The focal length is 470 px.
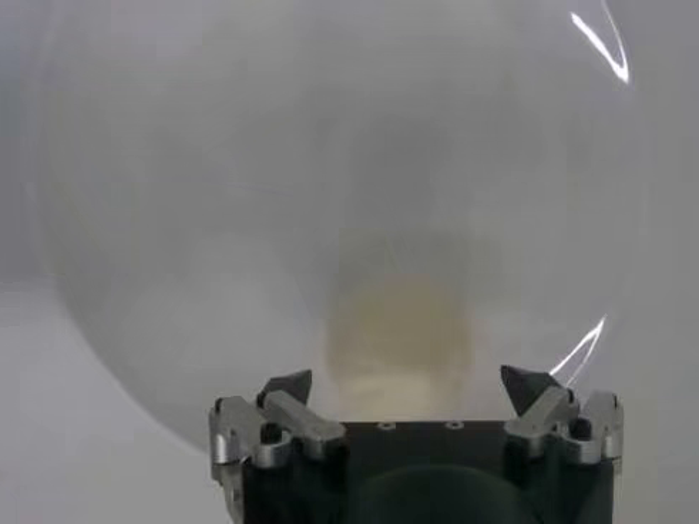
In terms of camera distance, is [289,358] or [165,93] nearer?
[165,93]

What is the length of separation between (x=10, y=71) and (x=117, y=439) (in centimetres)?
17.8

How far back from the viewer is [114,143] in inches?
8.50

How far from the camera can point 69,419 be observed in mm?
238

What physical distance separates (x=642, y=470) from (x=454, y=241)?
0.230 m

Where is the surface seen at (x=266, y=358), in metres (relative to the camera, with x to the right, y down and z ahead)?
(-0.042, 0.050, 0.248)

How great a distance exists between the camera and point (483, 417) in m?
0.275

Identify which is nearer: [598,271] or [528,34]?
[528,34]

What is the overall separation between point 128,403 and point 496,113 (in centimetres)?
24.9

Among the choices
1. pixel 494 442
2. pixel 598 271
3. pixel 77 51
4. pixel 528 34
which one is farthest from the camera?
pixel 598 271

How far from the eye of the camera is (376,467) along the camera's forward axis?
141 mm

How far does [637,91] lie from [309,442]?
0.286 meters

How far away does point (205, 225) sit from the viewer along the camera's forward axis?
0.770 feet

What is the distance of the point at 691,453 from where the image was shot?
327mm

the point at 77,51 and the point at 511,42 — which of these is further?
the point at 511,42

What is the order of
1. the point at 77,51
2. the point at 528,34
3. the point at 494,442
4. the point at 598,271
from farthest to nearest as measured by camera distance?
the point at 598,271
the point at 528,34
the point at 77,51
the point at 494,442

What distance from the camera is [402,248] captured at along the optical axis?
0.259 metres

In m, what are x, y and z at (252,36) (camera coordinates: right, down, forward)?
(-0.046, -0.108, 0.230)

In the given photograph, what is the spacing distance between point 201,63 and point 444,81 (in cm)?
12.4

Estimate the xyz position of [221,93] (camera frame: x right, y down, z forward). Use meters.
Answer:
(-0.060, -0.080, 0.230)

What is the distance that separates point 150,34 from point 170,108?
3.1 cm

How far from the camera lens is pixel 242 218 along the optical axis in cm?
23.9

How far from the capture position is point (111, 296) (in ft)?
0.734
